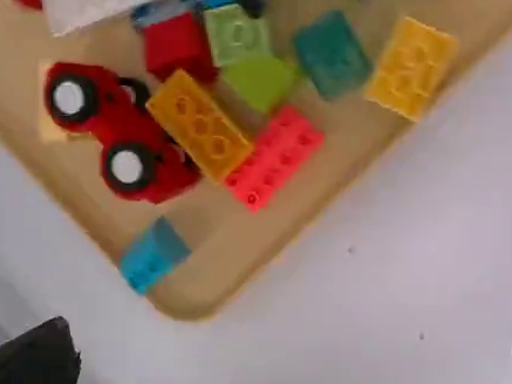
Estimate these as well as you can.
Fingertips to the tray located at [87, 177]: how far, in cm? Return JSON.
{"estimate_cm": 26.2}
